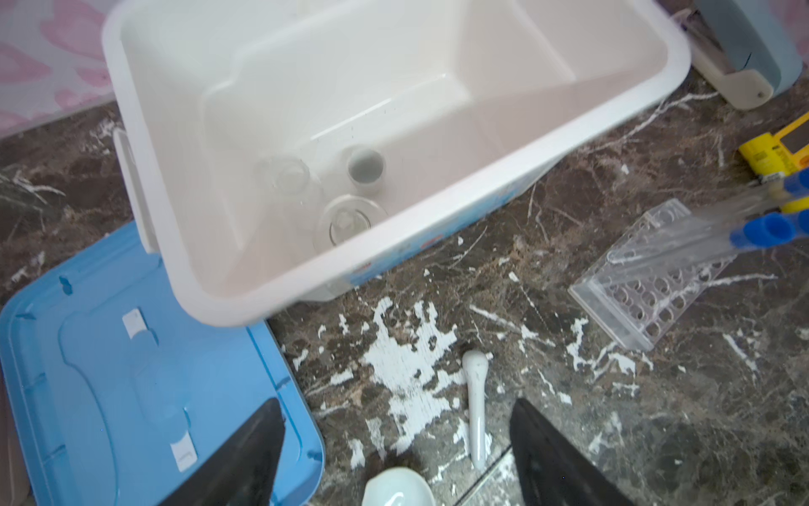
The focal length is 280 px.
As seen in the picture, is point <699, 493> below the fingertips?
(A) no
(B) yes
(B) yes
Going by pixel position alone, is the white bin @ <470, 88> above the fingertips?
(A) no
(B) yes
(B) yes
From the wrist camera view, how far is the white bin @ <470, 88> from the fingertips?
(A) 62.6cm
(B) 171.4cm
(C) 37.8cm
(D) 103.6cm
(C) 37.8cm
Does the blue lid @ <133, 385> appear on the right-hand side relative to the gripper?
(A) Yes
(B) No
(B) No
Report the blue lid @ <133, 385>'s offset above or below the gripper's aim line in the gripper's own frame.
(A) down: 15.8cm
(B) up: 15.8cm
(A) down: 15.8cm
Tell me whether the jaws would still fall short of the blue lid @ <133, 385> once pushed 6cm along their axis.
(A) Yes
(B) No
(A) Yes
